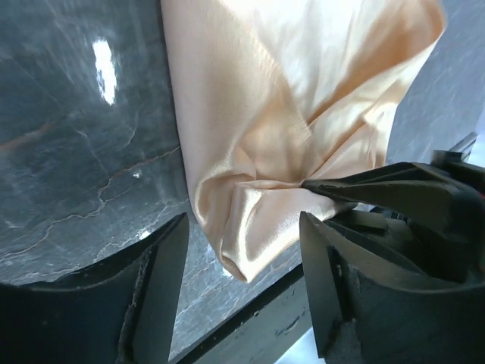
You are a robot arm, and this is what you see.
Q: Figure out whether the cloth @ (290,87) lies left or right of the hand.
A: Right
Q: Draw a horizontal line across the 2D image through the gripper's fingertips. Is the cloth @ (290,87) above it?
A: Yes
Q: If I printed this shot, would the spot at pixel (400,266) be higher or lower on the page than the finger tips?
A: Lower
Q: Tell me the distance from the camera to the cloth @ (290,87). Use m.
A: ~0.189 m
